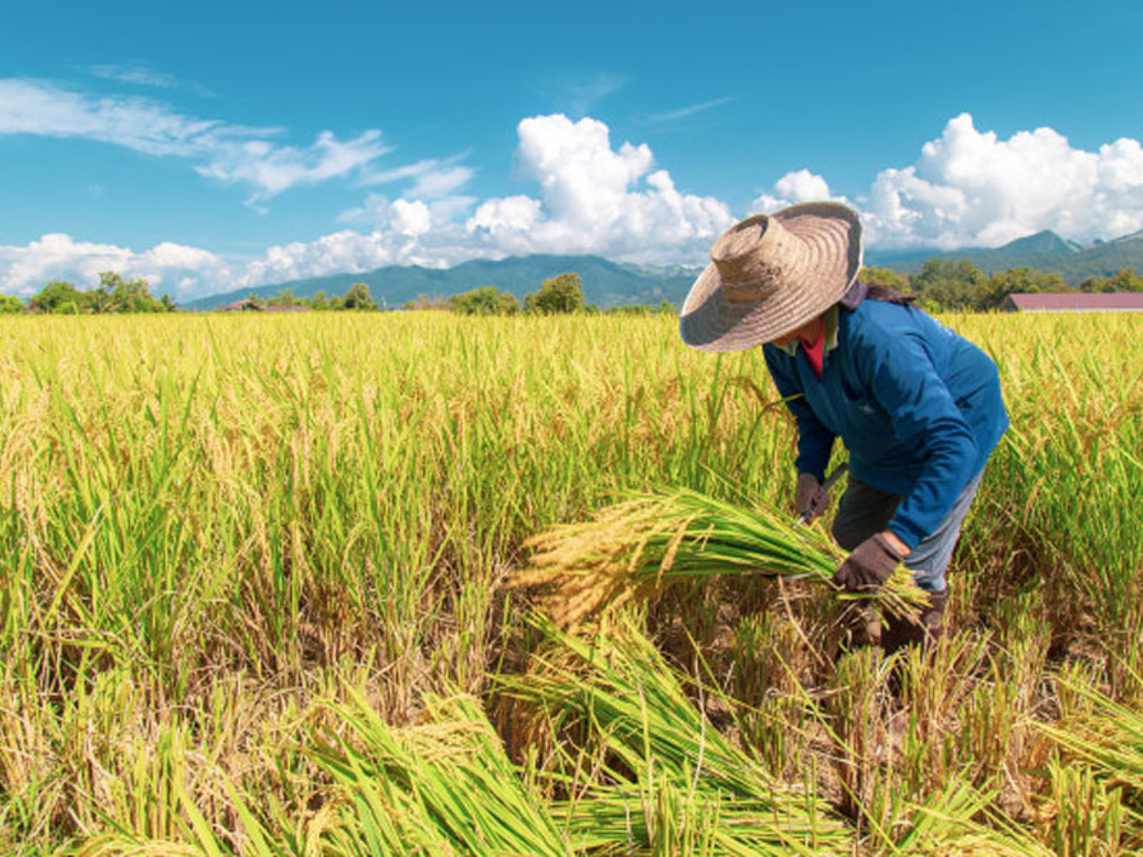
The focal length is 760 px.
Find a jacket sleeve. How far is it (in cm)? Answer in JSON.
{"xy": [920, 429], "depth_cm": 176.8}
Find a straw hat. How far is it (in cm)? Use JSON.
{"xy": [772, 276], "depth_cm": 178.1}
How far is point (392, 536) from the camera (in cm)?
190.6
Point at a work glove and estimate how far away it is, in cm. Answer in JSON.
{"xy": [867, 566], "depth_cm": 166.7}
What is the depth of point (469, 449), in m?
2.22
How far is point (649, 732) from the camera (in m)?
1.64
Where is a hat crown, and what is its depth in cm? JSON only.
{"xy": [755, 259], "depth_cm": 176.2}
